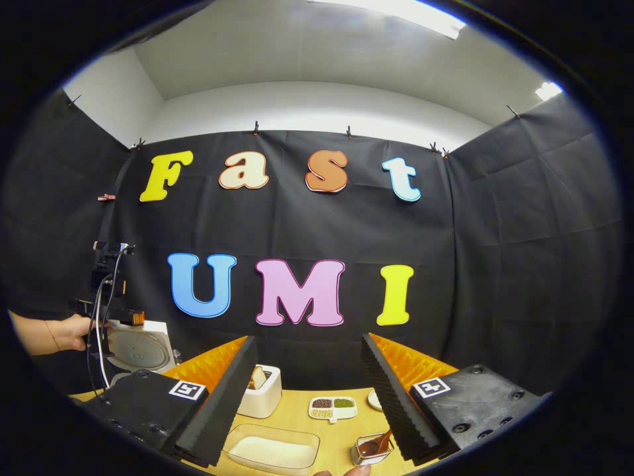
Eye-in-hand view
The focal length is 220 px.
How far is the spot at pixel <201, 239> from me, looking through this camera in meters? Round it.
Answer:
0.83 meters
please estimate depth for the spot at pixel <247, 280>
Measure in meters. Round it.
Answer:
0.81 meters
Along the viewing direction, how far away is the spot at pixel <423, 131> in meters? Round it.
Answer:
1.18 meters
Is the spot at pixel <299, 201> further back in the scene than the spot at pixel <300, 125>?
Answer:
nope
